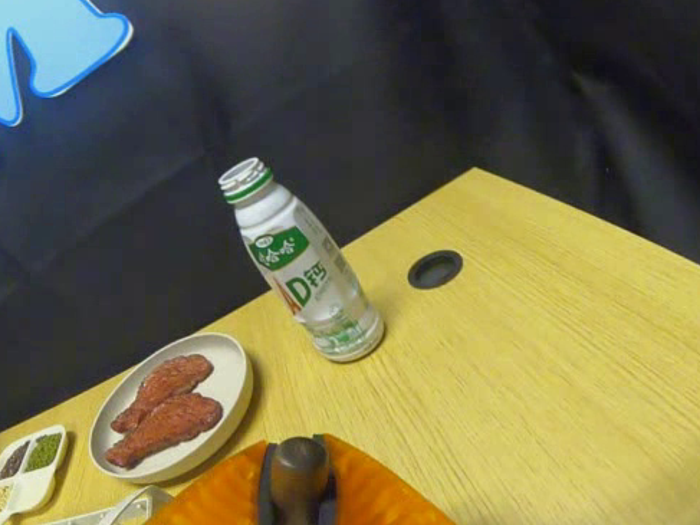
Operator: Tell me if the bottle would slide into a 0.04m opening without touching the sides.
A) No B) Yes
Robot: A
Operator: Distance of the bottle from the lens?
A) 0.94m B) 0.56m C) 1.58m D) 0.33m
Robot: D
